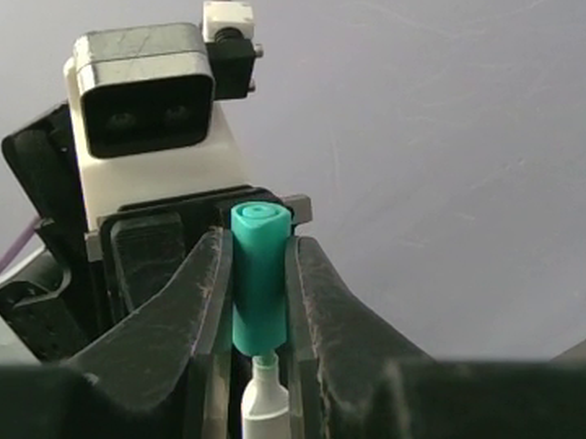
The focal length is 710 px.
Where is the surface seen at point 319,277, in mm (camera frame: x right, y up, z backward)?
(4, -9, -115)

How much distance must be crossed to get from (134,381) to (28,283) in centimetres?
29.5

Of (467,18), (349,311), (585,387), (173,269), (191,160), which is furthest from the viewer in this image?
(467,18)

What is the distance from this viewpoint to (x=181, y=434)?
0.217ft

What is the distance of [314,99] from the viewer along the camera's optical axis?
700mm

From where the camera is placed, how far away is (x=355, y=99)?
69.9cm

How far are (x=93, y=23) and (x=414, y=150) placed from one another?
345 millimetres

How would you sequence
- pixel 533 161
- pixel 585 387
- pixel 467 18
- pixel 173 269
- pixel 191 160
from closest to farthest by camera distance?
pixel 585 387 → pixel 173 269 → pixel 191 160 → pixel 467 18 → pixel 533 161

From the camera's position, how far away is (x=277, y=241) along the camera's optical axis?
136 mm

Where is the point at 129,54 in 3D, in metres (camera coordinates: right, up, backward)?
(-0.050, 0.050, -0.210)

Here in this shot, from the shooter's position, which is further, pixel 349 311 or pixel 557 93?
pixel 557 93

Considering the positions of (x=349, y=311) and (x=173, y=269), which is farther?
(x=173, y=269)

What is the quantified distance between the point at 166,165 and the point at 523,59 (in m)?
0.533

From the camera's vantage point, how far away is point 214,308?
0.338ft

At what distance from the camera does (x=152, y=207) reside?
0.236 meters

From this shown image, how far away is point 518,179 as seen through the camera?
720 millimetres

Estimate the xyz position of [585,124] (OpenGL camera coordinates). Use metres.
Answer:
(0.289, 0.095, -0.700)

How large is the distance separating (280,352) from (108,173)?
11.0 centimetres

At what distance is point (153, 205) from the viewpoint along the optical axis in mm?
231

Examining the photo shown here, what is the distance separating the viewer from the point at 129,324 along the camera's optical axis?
9.5cm

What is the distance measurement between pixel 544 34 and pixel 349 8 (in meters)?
0.190

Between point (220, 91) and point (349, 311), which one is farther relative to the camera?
point (220, 91)

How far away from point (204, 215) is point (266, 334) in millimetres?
96
